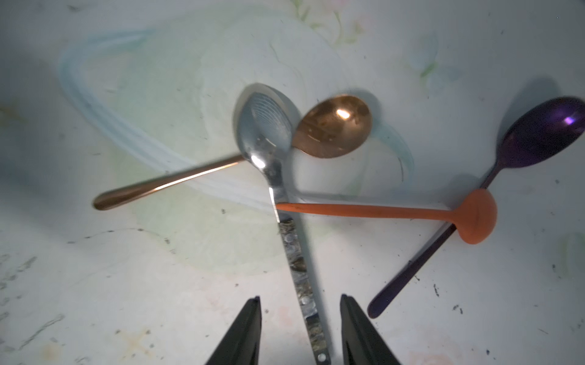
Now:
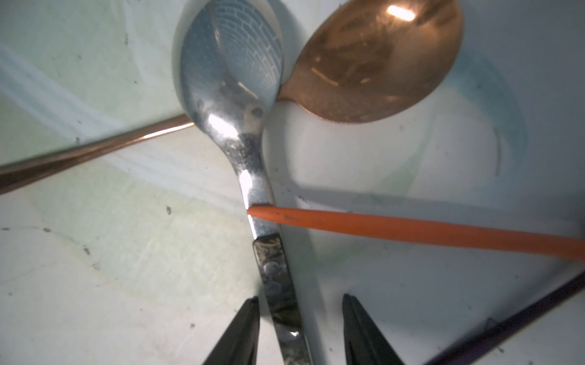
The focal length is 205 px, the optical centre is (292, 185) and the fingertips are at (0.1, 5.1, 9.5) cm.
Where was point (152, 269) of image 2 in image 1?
[211, 250]
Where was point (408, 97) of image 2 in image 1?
[353, 145]
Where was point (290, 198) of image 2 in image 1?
[296, 199]
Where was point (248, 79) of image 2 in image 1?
[272, 137]
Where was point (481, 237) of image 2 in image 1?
[396, 213]
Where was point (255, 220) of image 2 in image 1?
[279, 211]
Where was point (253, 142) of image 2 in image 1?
[277, 167]
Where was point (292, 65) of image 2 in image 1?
[295, 130]
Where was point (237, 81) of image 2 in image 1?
[265, 137]
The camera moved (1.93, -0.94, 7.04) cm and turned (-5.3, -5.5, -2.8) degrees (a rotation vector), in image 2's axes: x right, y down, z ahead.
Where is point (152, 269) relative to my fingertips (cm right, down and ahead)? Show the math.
Same point in image 1: (211, 250)
Lens distortion: small
Without the rotation = (211, 250) rotated by (5.3, 5.5, 2.8) degrees = (232, 225)
Shift in x = 232 - 152 = 80 px
Pixels from centre = 232 - 292 = -60 px
Depth = (focal length * move right - pixels from centre * move ahead) / shift = (205 * 1.93 - (-60) * 7.04) / 80 = (395.65 - (-422.4)) / 80 = 818.05 / 80 = 10.2 cm
Right of the camera ≈ -7.0 cm
Down from the camera ≈ 3.9 cm
Offset = (right, down, depth) - fingertips = (-7.0, 3.9, 10.2) - (0.1, 5.1, 9.5) = (-7.1, -1.2, 0.7) cm
Is that point where the fingertips would close? no
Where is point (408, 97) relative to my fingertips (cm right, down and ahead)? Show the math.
Same point in image 1: (353, 145)
Lens distortion: small
Without the rotation = (353, 145) rotated by (5.3, 5.5, 2.8) degrees = (379, 127)
Shift in y = 127 - 97 = 30 px
Pixels from centre = 127 - 185 = -58 px
Depth = (focal length * move down - pixels from centre * move ahead) / shift = (205 * (-0.94) - (-58) * 7.04) / 30 = (-192.7 - (-408.32)) / 30 = 215.62 / 30 = 7.2 cm
Right of the camera ≈ 4.1 cm
Down from the camera ≈ -2.9 cm
Offset = (right, down, depth) - fingertips = (4.1, -2.9, 7.2) - (0.1, 5.1, 9.5) = (4.0, -8.0, -2.3) cm
Is that point where the fingertips would close? no
